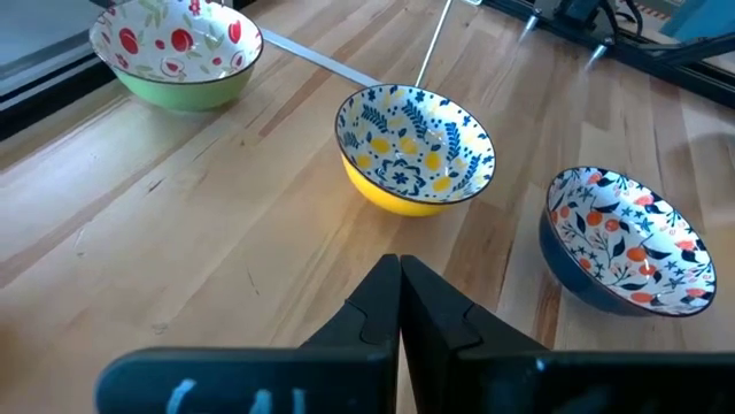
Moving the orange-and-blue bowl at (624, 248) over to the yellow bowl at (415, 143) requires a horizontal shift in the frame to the left.
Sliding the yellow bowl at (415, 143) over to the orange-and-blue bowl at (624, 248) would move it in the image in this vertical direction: down.
